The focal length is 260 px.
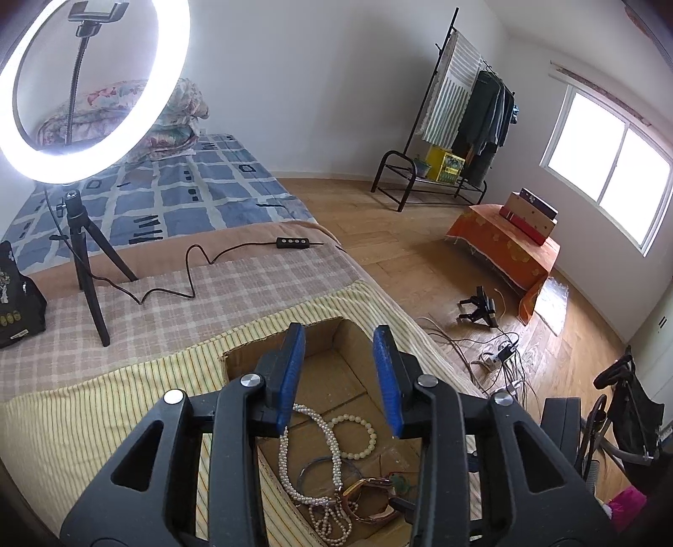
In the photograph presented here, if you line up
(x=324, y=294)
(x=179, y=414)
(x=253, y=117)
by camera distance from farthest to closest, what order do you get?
(x=253, y=117) → (x=324, y=294) → (x=179, y=414)

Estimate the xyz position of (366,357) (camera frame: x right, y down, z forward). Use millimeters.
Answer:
(36, 112, 304)

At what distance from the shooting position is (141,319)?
285mm

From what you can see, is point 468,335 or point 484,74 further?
point 484,74

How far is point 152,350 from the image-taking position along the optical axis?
259 millimetres

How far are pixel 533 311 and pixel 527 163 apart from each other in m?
2.03

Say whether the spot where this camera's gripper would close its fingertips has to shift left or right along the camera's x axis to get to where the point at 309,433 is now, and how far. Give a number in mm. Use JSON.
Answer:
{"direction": "left", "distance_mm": 31}

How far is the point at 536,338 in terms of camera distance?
1.06 metres

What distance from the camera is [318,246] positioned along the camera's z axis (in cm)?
54.0

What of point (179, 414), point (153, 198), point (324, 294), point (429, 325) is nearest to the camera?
point (179, 414)

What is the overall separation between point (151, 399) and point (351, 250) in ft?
3.46

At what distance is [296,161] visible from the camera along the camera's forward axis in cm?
167.6

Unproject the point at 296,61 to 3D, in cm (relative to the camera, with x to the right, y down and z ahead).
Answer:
(-24.7, -121.8, 117.7)

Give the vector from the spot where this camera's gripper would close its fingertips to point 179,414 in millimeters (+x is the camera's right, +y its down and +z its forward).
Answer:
(-46, 8, -75)

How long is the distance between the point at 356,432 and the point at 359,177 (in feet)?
6.72

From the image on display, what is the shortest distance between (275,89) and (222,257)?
1.32 metres

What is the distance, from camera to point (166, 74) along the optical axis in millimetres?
153

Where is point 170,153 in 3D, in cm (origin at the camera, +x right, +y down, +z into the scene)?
(-65.3, -43.8, 78.7)

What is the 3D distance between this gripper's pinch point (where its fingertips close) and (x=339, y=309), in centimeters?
28.6

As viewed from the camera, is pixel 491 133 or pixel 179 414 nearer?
pixel 179 414

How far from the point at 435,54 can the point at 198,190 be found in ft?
7.26

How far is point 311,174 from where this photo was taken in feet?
5.95

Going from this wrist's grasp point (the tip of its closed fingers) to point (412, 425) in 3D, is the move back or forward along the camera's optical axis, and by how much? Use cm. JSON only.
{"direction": "back", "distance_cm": 6.6}

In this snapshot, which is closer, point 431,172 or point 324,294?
point 324,294

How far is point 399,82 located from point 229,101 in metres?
1.29

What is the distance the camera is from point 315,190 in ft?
5.42

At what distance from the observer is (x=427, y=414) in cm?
6.7
